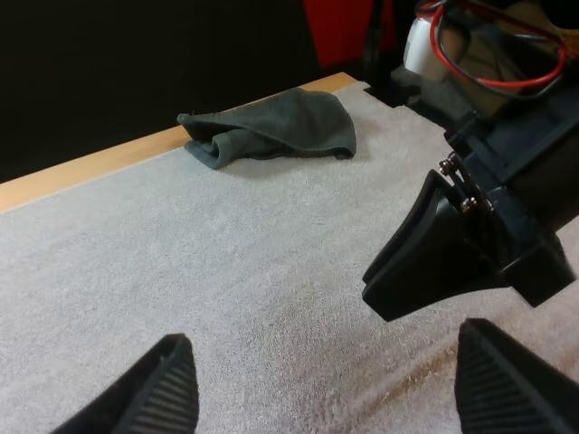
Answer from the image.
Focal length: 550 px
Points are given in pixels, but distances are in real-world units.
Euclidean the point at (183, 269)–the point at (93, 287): 88 mm.
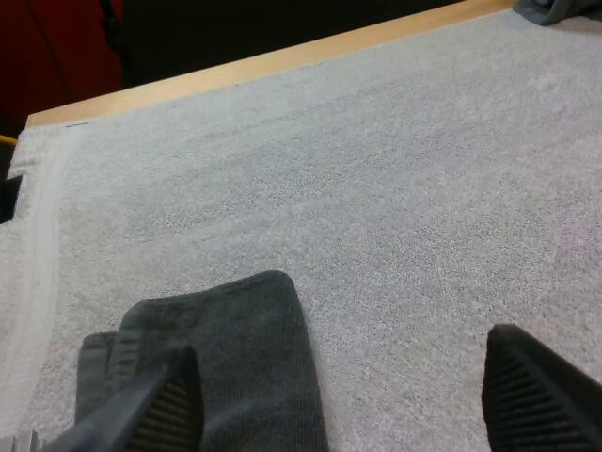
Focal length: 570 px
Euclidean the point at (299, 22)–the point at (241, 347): 525 mm.
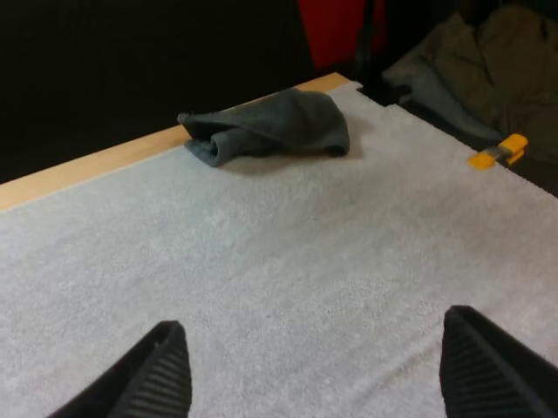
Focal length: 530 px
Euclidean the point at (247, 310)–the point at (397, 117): 442 mm.
